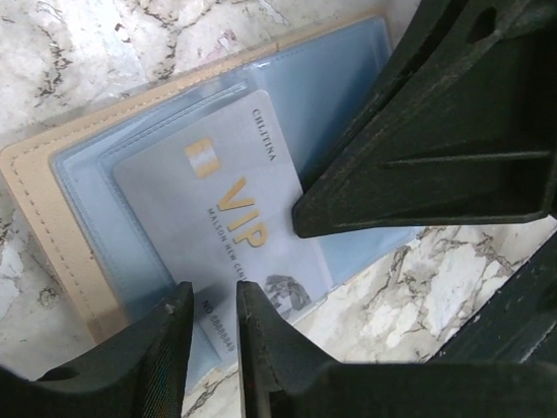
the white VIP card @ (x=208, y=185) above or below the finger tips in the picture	above
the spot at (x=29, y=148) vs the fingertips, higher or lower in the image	higher
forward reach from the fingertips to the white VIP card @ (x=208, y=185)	2 cm
